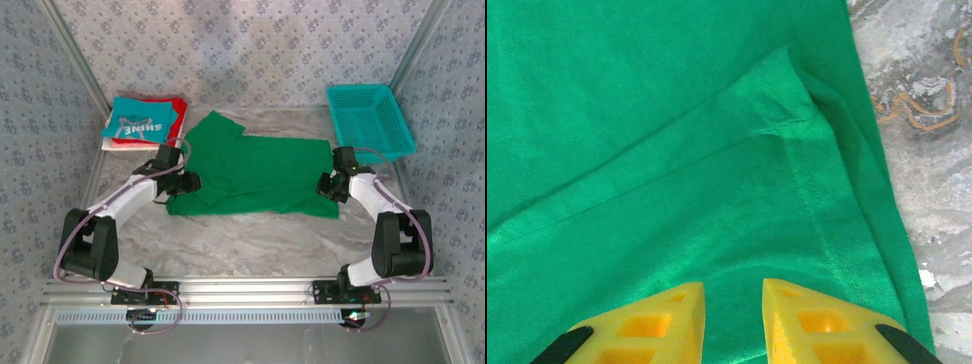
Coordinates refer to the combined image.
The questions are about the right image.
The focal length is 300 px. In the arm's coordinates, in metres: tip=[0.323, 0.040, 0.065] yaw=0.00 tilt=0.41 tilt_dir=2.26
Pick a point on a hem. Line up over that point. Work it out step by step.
Hem: at (821, 189)
Spot straight below the gripper: (761, 244)
Error right in the image ≈ 0.027 m
Error up in the image ≈ 0.027 m
Image right, in the arm's axes = (cos(yaw), sin(yaw)) = (cos(0.00), sin(0.00)) = (1.000, 0.000)
Image up, in the arm's axes = (-sin(yaw), cos(yaw)) = (0.000, 1.000)
Move = error right * image right + error up * image up = 0.027 * (1.000, 0.000) + 0.027 * (0.000, 1.000) = (0.027, 0.027) m
Target = tip + move = (0.323, 0.040) + (0.027, 0.027) = (0.350, 0.067) m
Distance to move = sqrt(0.027^2 + 0.027^2) = 0.038 m
Lined up to begin with (within 0.02 m)? 0.038 >= 0.02, so no
